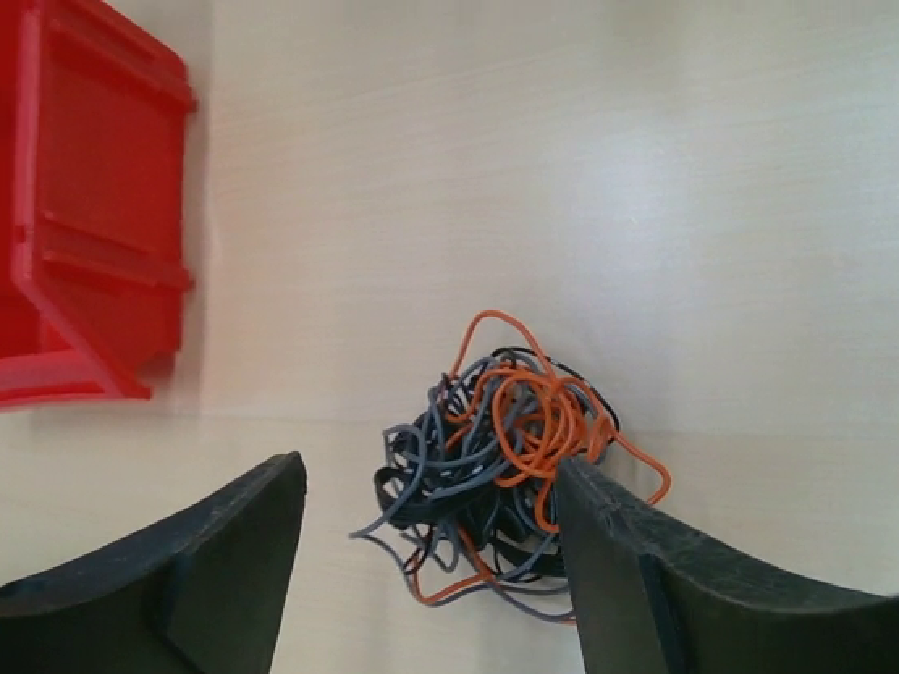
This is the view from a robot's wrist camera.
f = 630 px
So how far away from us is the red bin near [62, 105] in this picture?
239 mm

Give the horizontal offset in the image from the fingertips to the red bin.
143 mm to the left

